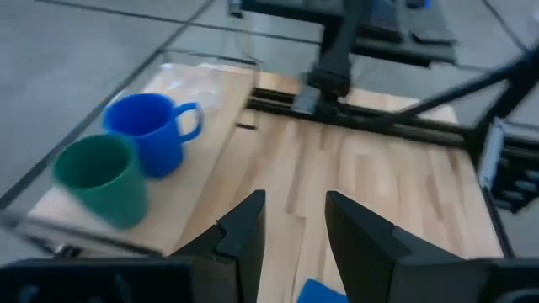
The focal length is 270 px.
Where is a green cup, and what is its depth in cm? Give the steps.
Location: (98, 172)
Edge pixels: (72, 143), (146, 210)
Apparent span = √((146 - 72)² + (210 - 143)²) = 100 px
True span ≈ 10.8 cm
Depth = focal length × true span / apparent span = 270 × 10.8 / 100 = 29.2 cm
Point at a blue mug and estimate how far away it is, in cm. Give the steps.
Location: (141, 114)
Edge pixels: (133, 95), (182, 151)
Apparent span = √((182 - 133)² + (151 - 95)²) = 74 px
True span ≈ 9.7 cm
Depth = focal length × true span / apparent span = 270 × 9.7 / 74 = 35.4 cm
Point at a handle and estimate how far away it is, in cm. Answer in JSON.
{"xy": [188, 106], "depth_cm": 37.2}
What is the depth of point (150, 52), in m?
2.405
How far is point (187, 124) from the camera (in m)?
0.455
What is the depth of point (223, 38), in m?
2.511
